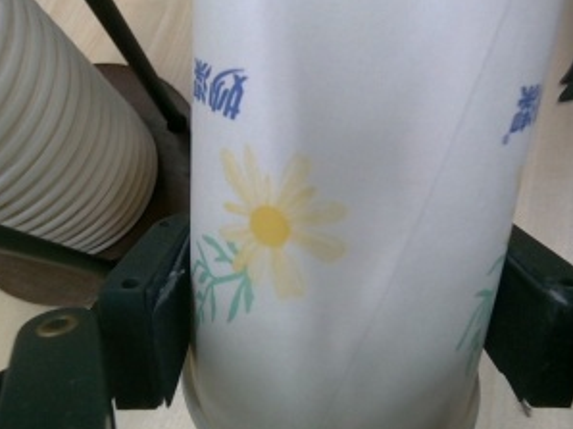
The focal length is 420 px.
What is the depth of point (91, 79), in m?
0.13
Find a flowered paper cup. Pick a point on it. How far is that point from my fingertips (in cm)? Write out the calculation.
Where the fingertips would meet: pixel (324, 239), depth ≈ 11.4 cm
Flowered paper cup: pixel (366, 99), depth ≈ 4.4 cm
Forward = object depth − fingertip depth = 4.4 − 11.4 = -7.0 cm
Right of the fingertips ≈ -0.1 cm
Down from the fingertips ≈ -1.9 cm
Distance = √(forward² + right² + down²) = √((-7.0)² + (-0.1)² + (-1.9)²) = 7.3 cm
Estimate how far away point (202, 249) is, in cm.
6.0
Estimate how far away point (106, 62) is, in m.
0.20
